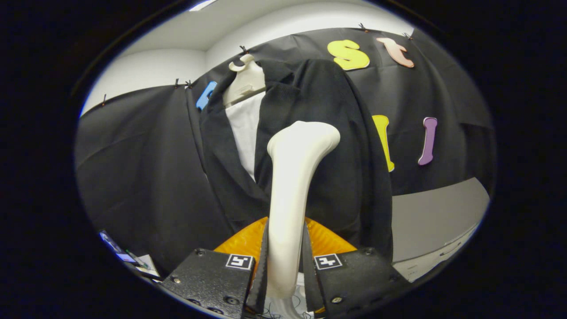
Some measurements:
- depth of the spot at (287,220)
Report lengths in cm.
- 10.8 centimeters
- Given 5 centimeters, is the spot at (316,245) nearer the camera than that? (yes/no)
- no
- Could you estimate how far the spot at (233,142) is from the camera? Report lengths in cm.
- 28.5 centimeters
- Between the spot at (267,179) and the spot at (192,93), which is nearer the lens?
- the spot at (267,179)
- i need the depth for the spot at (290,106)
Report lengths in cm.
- 23.3 centimeters
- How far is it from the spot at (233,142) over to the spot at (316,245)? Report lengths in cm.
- 26.8 centimeters
